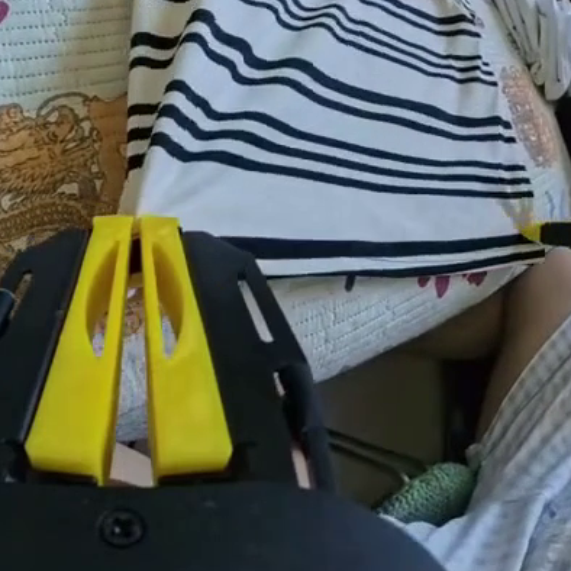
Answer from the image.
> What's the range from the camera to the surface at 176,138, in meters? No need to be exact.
0.29 m, roughly.
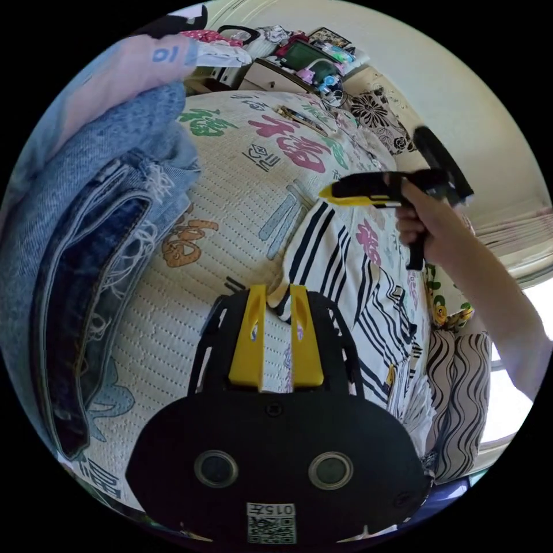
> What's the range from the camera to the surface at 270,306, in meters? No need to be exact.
0.21 m, roughly.
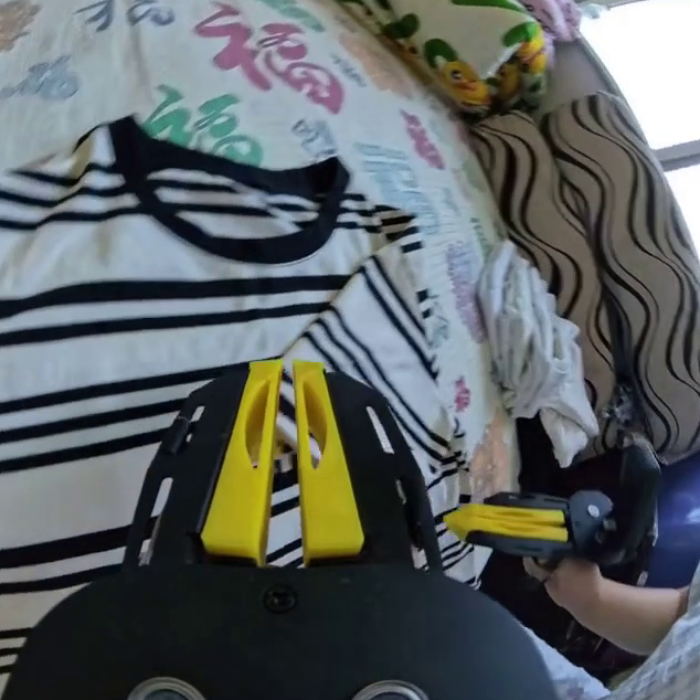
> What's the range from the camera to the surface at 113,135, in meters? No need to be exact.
0.16 m, roughly.
